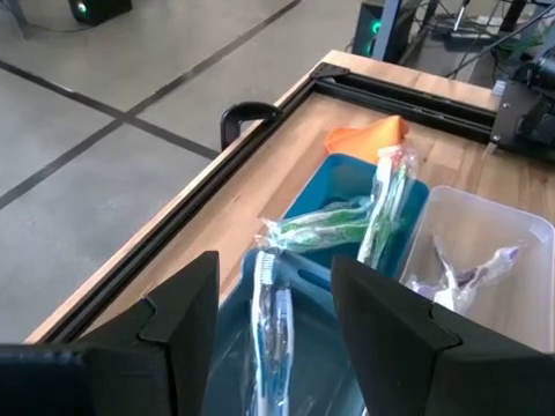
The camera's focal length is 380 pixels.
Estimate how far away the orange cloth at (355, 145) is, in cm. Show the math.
Actual span ≈ 10.5 cm
Edge pixels: (329, 152), (405, 134)
Apparent span = sqrt((405 - 329)^2 + (152 - 134)^2) = 78 px
Depth = focal length * actual span / apparent span = 380 * 10.5 / 78 = 51.2 cm
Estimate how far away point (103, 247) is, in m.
1.519
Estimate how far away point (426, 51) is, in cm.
245.0
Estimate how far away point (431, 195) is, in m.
0.434
